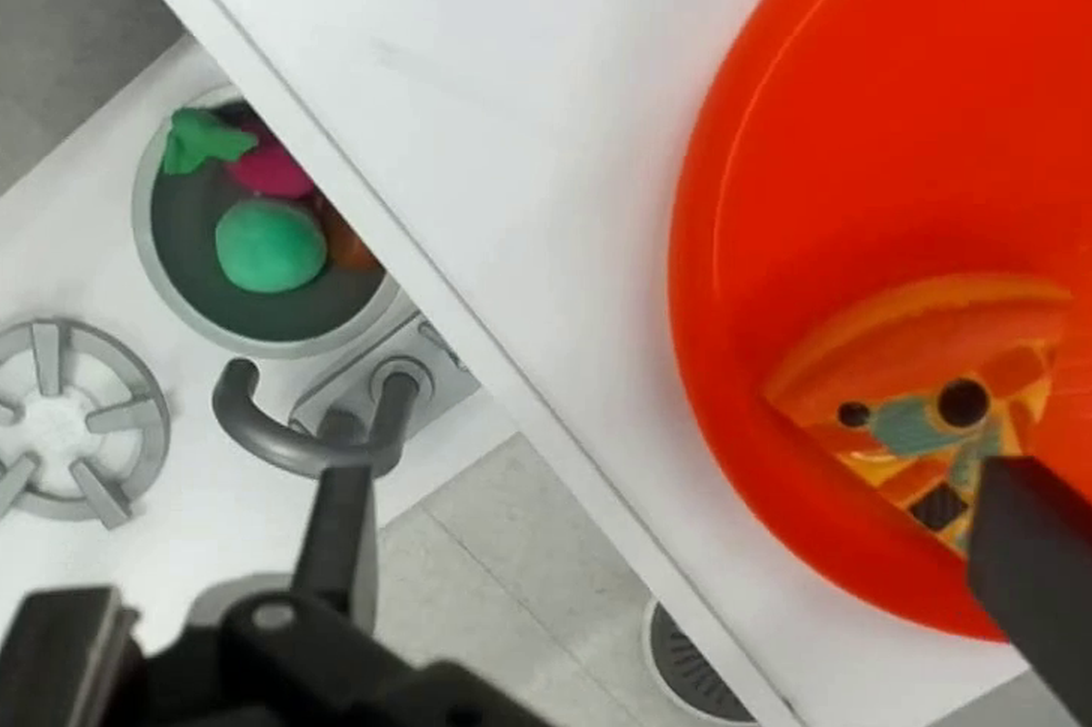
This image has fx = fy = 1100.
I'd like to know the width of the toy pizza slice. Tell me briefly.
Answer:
Side to side, the width of the toy pizza slice is about 4.8 centimetres.
